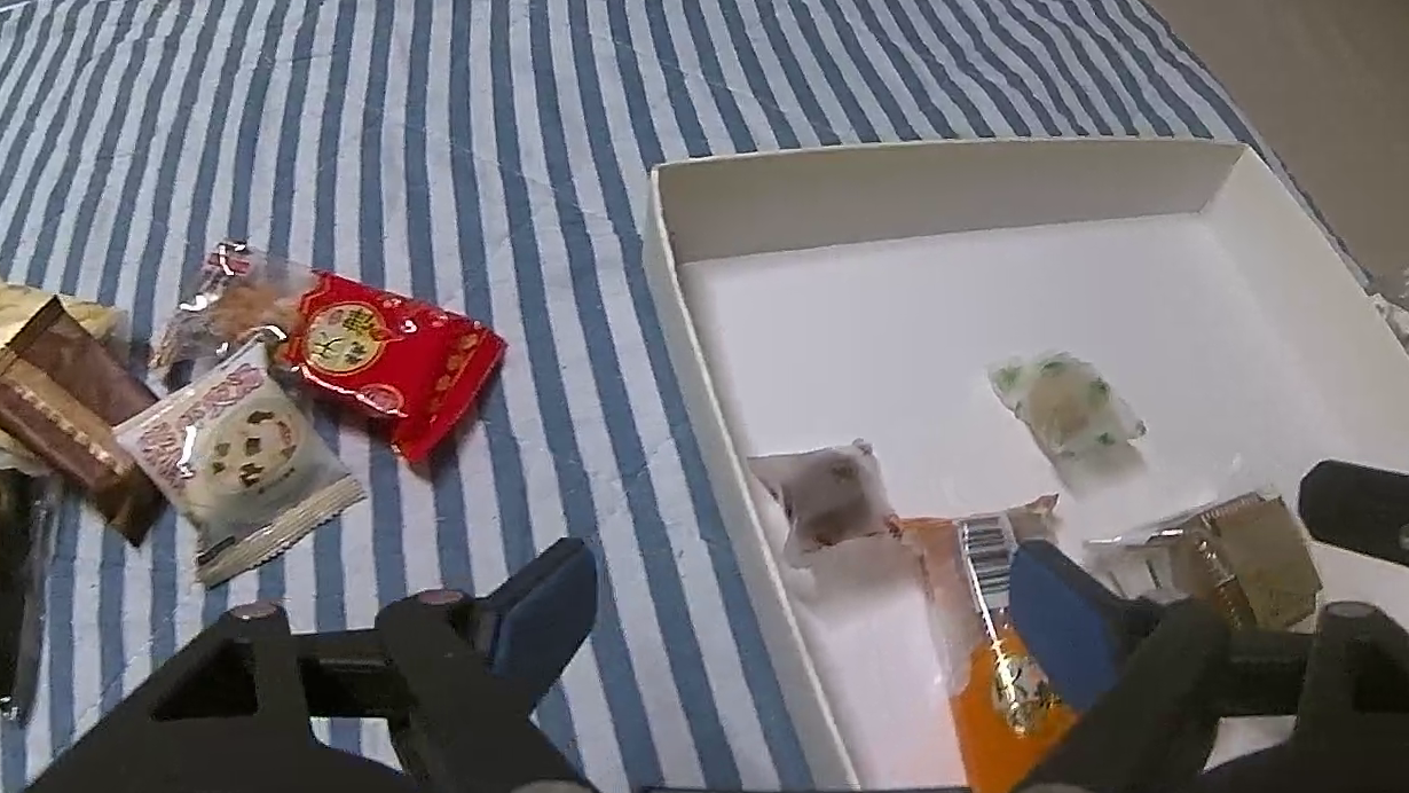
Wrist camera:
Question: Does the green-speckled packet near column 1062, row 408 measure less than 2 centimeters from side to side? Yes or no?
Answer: No

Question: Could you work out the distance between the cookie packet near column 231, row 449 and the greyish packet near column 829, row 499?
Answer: 19.3 centimeters

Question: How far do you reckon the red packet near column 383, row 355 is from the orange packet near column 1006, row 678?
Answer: 22.6 centimeters

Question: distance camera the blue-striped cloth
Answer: 38.1 centimeters

